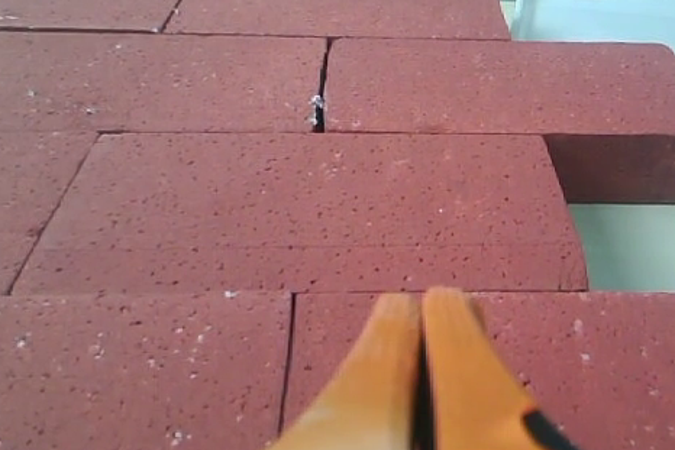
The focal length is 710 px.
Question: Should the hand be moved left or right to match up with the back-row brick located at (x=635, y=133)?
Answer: Right.

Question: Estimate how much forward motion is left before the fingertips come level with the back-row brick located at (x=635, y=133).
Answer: 27.5 cm.

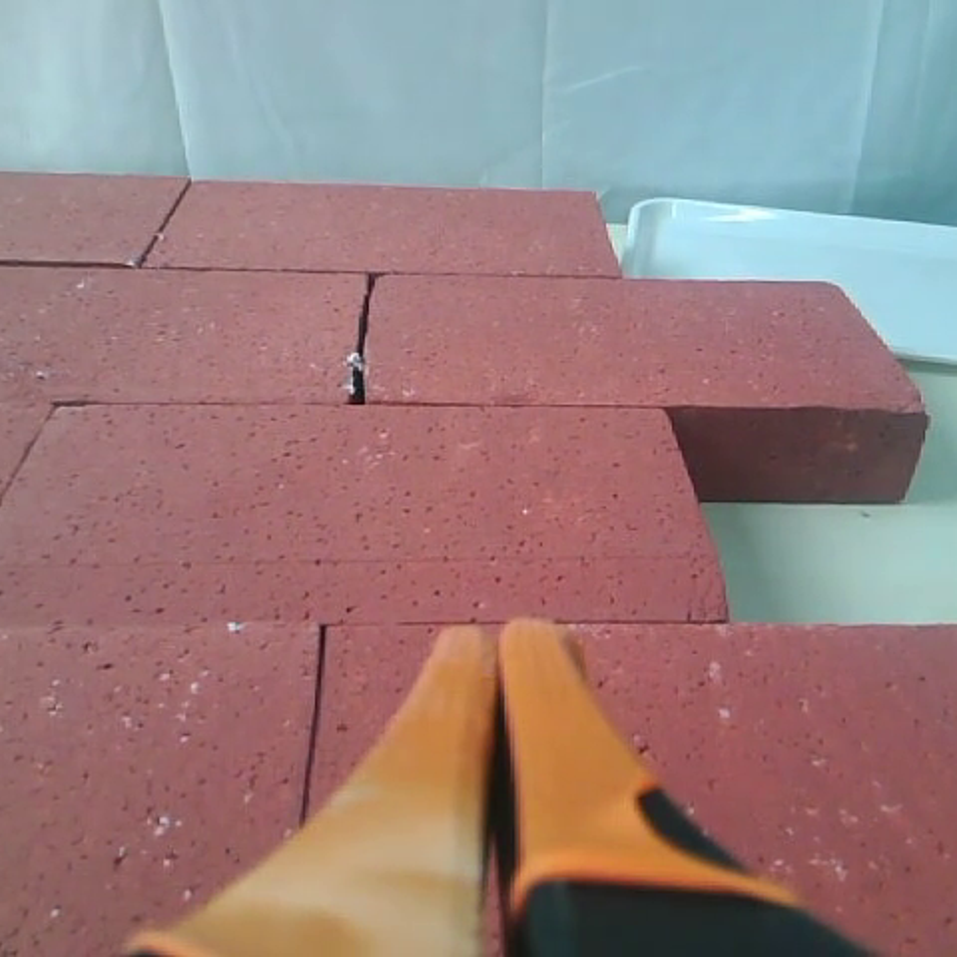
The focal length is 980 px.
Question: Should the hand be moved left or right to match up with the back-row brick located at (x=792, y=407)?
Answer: Right.

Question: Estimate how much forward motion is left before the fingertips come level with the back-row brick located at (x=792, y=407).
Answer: 27.5 cm.

